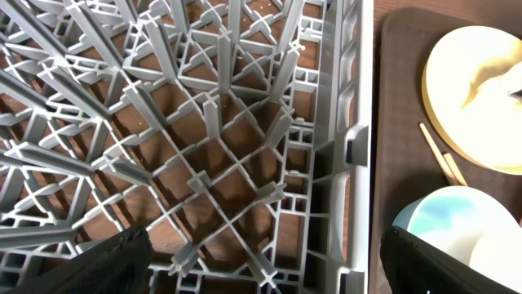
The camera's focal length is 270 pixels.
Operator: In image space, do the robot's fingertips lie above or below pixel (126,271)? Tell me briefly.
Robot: In the image, the robot's fingertips are above pixel (126,271).
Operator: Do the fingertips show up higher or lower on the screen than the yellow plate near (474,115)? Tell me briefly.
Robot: The fingertips are lower in the camera image.
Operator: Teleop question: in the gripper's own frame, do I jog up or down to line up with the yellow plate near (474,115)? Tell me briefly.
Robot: You'd move down.
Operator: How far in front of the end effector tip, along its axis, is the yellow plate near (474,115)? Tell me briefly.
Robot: Around 0.225 metres to go.
